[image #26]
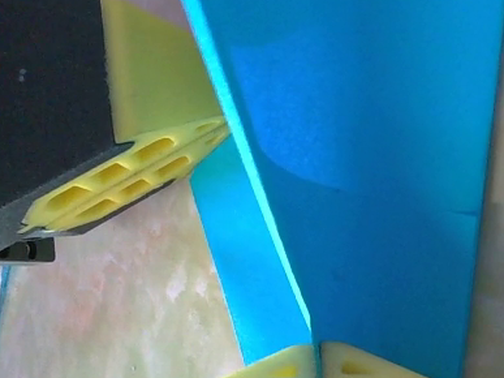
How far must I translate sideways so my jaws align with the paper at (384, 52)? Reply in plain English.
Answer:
The left-right offset of the paper at (384, 52) with respect to the end effector is 0.01 metres right.
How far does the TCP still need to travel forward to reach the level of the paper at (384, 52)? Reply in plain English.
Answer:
In the gripper's forward direction, the gap from the tips to the paper at (384, 52) measures 0.02 metres.
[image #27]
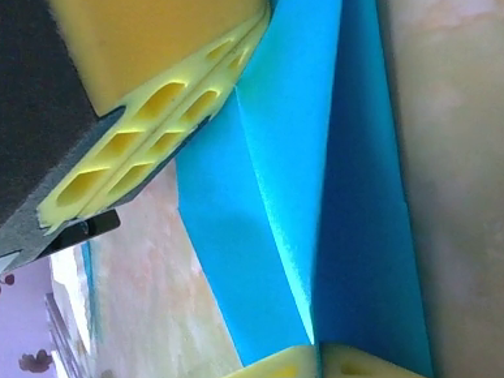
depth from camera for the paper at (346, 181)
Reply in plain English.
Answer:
As far as I can tell, the paper at (346, 181) is 0.09 metres from the camera.
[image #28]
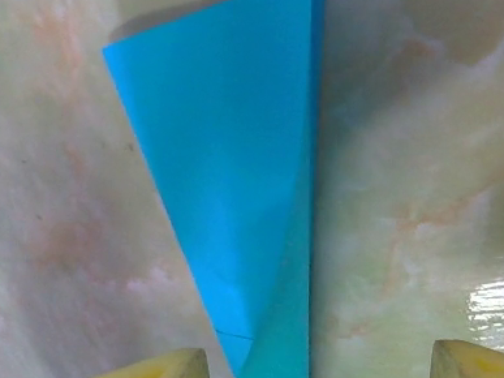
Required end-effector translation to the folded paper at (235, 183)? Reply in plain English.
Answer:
My fingers reach the folded paper at (235, 183) once I move 0.02 metres left, 0.01 metres up and 0.06 metres forward.
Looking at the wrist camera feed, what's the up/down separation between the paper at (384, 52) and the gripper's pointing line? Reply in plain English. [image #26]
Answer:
The up/down move of the end effector in its own frame that lines it up with the paper at (384, 52) is 0.05 metres up.
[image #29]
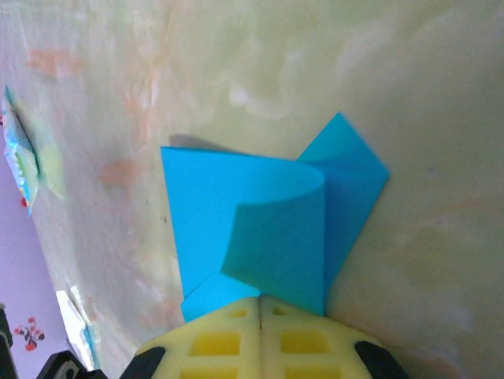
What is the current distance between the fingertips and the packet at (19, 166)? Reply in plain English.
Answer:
Right now, the packet at (19, 166) is 0.37 metres from the gripper tips.
